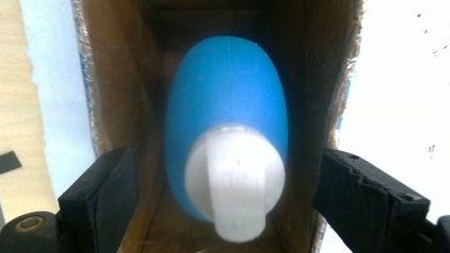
- In this photo, which way must the white pump cap seen at [235, 182] travel vertically to reach the blue bottle: up or down?
(a) up
(b) down
- (a)
- Does the blue bottle span more than 22 millimetres in width?
(a) No
(b) Yes
- (b)
